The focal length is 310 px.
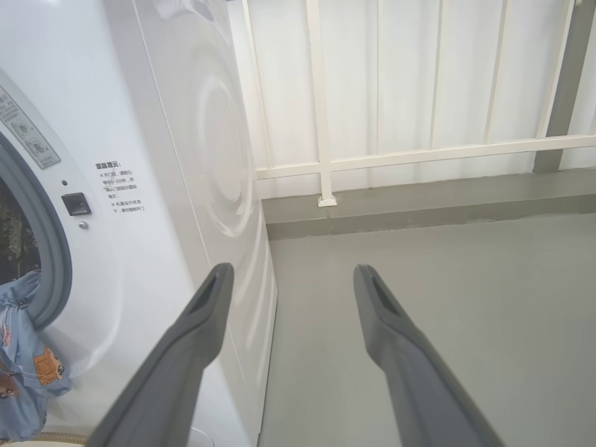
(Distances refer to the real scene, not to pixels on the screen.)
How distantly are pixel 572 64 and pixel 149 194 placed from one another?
1465 millimetres

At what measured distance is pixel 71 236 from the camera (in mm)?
303

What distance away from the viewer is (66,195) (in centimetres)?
28.1

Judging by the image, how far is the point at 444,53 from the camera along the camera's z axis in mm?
1040

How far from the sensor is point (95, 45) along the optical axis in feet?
0.706

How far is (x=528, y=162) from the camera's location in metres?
1.292

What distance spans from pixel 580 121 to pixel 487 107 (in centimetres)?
40.5

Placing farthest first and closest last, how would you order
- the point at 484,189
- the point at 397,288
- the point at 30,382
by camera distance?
1. the point at 484,189
2. the point at 397,288
3. the point at 30,382

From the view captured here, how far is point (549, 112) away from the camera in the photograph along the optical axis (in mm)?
1122

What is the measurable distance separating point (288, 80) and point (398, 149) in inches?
19.05

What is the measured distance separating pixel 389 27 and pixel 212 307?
1.226m

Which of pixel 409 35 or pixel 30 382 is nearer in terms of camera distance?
pixel 30 382

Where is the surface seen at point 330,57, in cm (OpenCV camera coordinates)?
(11.0, -57.3, 110.4)

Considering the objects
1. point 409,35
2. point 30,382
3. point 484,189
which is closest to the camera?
point 30,382

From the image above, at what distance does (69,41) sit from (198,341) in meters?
0.253

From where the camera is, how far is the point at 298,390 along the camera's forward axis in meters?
0.581

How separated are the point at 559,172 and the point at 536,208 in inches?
13.13

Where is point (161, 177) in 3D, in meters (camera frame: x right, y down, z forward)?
(-0.120, -0.040, 0.265)

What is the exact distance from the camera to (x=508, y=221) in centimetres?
109.4

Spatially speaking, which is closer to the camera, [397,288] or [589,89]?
[397,288]

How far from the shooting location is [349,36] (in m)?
1.077

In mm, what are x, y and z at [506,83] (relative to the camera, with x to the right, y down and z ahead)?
(729, -490, 1121)
